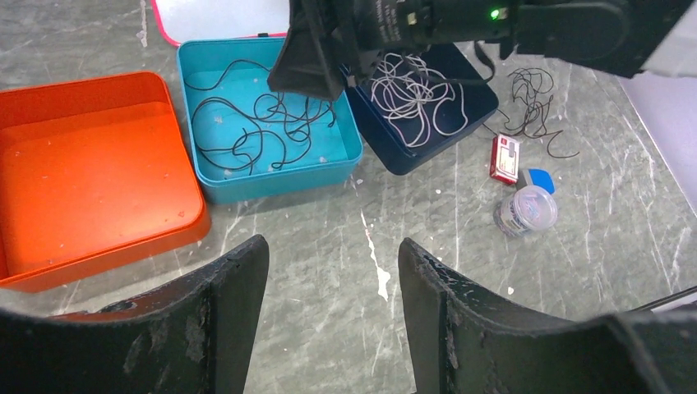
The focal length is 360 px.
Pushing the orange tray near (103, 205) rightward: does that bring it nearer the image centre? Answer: yes
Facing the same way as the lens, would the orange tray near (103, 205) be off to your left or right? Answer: left
